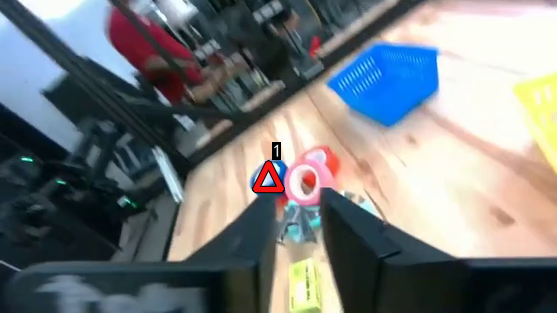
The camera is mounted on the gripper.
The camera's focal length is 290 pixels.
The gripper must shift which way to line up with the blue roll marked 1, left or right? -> Left.
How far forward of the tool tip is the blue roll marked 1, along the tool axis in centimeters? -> 27.9 cm.
